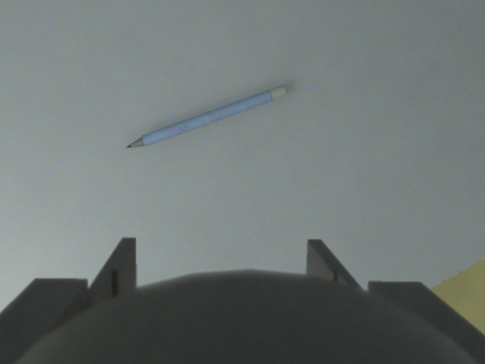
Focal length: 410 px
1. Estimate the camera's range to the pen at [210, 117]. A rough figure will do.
0.32 meters
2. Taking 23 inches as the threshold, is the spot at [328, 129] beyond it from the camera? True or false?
false
